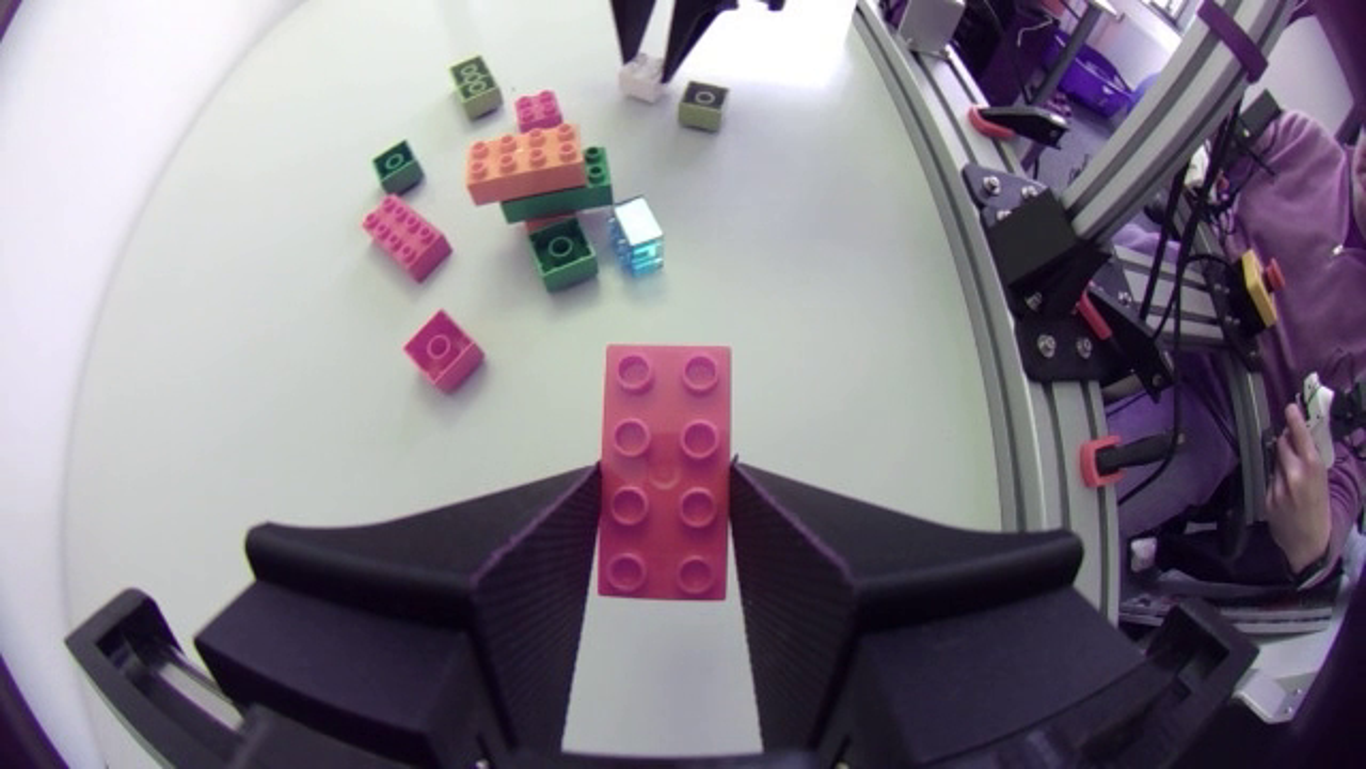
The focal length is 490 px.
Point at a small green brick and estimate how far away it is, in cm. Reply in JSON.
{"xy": [566, 259], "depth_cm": 26.1}
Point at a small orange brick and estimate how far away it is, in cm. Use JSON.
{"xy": [519, 163], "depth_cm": 23.3}
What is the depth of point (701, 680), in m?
0.194
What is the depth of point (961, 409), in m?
0.250
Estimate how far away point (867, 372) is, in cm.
25.7
